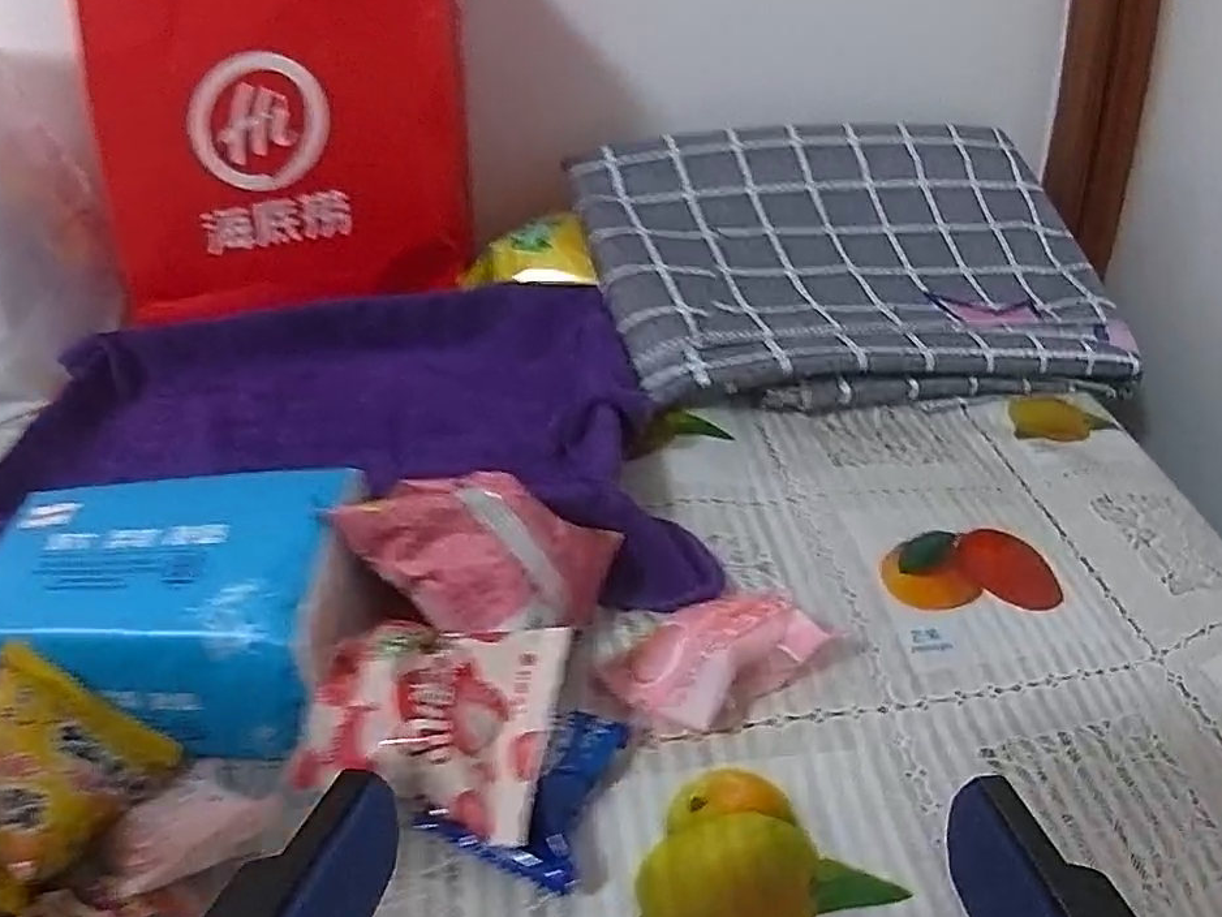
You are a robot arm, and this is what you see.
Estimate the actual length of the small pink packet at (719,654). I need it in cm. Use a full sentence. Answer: Based on the photo, the length of the small pink packet at (719,654) is estimated at 6.1 centimeters.
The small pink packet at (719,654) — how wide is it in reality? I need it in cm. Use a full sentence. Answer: The small pink packet at (719,654) is approximately 3.8 centimeters in width.
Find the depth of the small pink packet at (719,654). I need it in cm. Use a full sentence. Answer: In this image, the depth of the small pink packet at (719,654) is roughly 25.0 centimeters.
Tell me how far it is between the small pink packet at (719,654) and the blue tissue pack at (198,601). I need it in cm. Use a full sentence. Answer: The distance separating the small pink packet at (719,654) and the blue tissue pack at (198,601) is roughly 16.2 centimeters.
